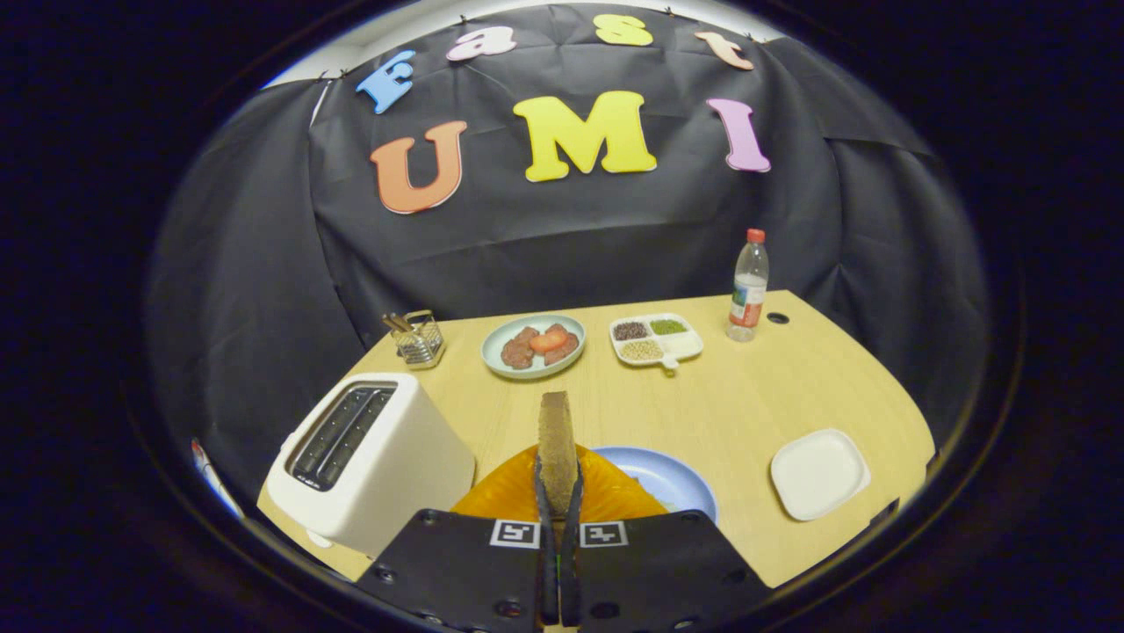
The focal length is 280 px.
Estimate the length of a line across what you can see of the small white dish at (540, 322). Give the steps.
Real size ≈ 20.1 cm
Edge pixels: (481, 355), (585, 338)
Size in the image = √((585 − 481)² + (355 − 338)²) = 105 px
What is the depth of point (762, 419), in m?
0.299
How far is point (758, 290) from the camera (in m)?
0.412
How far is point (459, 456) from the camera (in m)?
0.250
